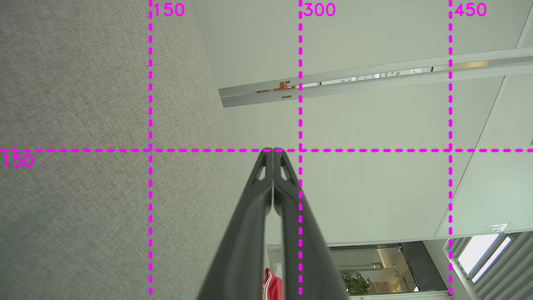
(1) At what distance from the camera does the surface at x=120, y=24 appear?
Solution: 0.177 metres
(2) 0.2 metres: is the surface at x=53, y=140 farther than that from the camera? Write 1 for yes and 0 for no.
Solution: 0
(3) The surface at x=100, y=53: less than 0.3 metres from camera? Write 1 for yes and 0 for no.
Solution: 1
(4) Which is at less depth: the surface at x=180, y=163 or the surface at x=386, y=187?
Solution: the surface at x=180, y=163
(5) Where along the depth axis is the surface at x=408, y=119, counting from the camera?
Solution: 0.748 metres
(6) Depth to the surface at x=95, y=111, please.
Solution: 0.149 metres
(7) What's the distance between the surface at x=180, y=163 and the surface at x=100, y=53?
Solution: 0.134 metres
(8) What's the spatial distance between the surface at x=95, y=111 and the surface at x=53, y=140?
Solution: 0.036 metres
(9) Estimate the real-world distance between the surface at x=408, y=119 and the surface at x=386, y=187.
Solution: 0.349 metres
